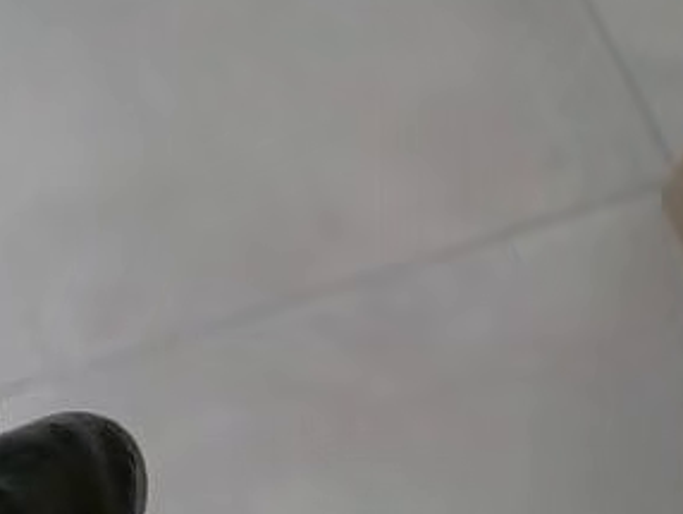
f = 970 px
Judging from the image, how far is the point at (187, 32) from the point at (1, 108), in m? 0.168 meters
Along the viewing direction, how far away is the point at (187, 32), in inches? 33.5 inches
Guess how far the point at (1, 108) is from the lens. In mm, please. 825 millimeters
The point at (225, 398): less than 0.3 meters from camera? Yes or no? no
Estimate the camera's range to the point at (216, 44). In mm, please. 845 millimeters
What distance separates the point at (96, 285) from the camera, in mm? 748 millimeters
